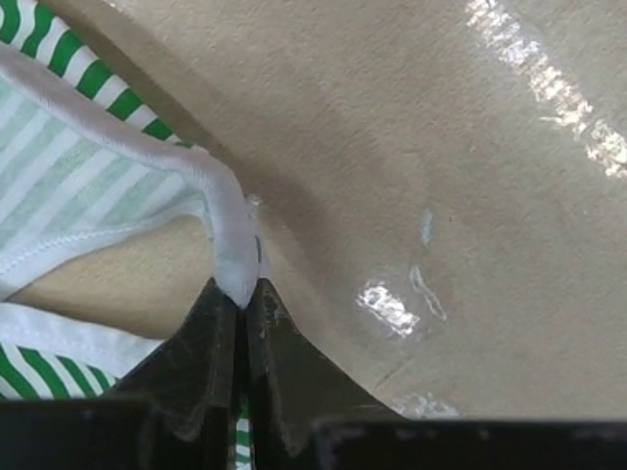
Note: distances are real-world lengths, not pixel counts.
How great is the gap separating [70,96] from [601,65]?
124 millimetres

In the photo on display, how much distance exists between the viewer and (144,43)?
158 mm

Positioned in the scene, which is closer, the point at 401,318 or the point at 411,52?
the point at 411,52

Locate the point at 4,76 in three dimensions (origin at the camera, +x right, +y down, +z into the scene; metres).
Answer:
(-0.076, -0.039, 0.152)

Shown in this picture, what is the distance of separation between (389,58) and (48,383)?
13.5 centimetres

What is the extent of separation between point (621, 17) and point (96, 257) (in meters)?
0.144

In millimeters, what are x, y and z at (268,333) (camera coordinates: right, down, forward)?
(-7, 16, 106)

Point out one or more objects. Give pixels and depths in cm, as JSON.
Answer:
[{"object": "counter", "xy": [452, 5], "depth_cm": 14.8}]

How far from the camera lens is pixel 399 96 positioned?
0.157m

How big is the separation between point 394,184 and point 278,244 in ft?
0.113

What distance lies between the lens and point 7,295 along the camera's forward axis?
18.6cm

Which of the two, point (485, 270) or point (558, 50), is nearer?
point (558, 50)

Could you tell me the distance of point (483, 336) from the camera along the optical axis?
178mm

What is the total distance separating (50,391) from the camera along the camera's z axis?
191 millimetres

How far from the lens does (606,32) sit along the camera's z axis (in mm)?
147

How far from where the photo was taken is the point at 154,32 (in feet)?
0.515

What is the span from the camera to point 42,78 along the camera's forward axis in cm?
15.4
